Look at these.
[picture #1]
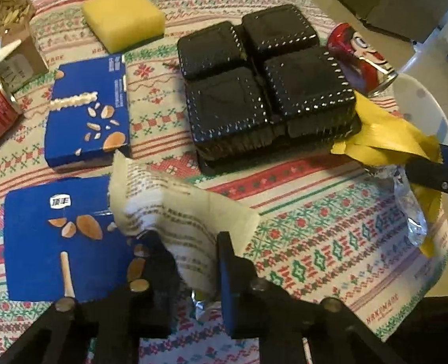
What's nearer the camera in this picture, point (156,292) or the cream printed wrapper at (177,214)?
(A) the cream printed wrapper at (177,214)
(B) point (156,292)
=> B
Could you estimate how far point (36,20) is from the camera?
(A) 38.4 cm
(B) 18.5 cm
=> B
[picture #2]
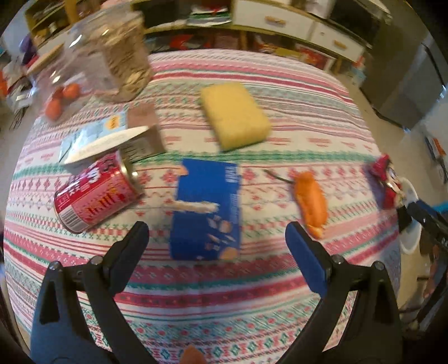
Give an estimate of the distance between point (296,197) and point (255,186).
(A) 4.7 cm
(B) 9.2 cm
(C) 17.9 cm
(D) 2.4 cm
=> A
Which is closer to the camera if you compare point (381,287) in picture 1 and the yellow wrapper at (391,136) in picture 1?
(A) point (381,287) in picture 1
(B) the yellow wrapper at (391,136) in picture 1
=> B
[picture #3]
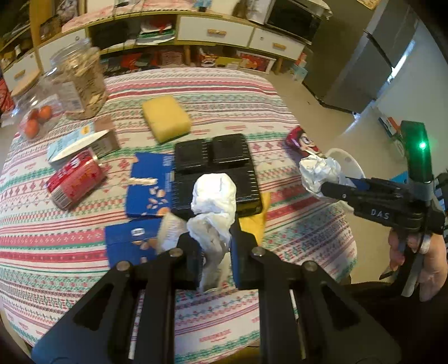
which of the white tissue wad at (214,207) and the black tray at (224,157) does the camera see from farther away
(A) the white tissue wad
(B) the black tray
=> B
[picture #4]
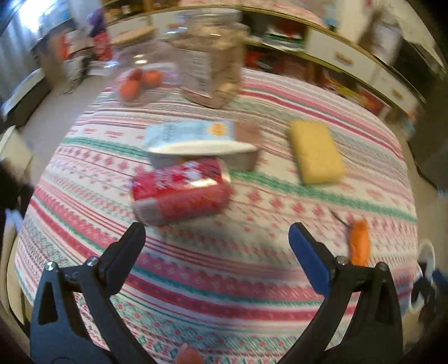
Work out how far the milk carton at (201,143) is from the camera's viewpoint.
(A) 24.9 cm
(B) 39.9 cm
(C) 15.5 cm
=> C
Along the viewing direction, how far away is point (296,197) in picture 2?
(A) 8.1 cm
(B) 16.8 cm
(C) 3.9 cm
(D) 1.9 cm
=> B
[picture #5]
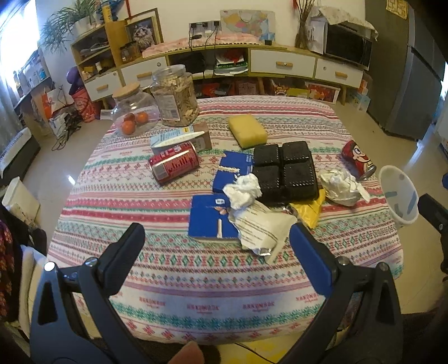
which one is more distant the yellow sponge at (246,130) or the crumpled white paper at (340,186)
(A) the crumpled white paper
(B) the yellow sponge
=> B
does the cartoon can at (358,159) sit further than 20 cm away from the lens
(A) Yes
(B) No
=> A
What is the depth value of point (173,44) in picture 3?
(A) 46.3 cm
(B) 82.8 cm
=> B
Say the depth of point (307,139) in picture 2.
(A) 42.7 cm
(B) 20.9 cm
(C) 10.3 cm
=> B
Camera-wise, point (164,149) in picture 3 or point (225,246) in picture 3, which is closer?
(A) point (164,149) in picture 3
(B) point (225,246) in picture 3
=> B
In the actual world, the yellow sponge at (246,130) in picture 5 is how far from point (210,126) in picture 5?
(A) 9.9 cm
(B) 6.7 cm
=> A
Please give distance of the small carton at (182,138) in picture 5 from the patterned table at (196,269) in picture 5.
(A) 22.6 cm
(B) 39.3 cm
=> A
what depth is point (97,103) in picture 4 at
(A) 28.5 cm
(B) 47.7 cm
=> A
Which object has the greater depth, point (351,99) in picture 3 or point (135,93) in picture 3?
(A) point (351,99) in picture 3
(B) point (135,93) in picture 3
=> A
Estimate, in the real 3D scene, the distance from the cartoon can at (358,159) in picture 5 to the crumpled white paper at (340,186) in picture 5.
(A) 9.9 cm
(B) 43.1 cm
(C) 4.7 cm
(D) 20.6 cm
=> A
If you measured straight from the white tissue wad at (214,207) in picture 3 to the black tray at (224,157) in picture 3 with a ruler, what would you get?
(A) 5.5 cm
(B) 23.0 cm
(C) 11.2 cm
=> C
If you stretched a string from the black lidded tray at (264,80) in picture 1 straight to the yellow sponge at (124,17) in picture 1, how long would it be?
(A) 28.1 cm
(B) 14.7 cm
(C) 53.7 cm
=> B
